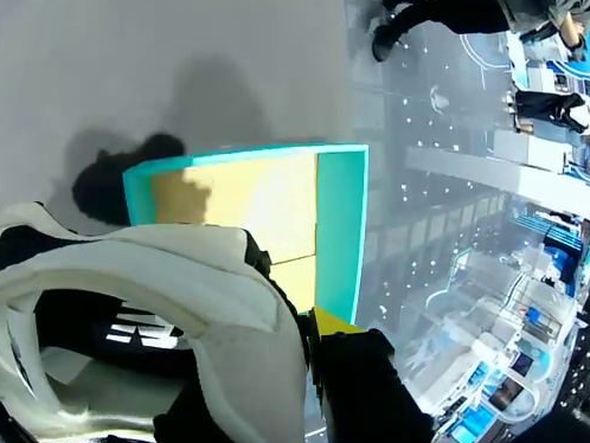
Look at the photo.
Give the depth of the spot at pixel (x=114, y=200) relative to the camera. About 32.2 centimetres.
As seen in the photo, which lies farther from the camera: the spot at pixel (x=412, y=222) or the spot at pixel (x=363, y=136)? The spot at pixel (x=412, y=222).
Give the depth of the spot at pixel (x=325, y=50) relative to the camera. About 38.4 centimetres.
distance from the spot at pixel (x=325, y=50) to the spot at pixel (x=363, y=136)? About 18.8 centimetres.
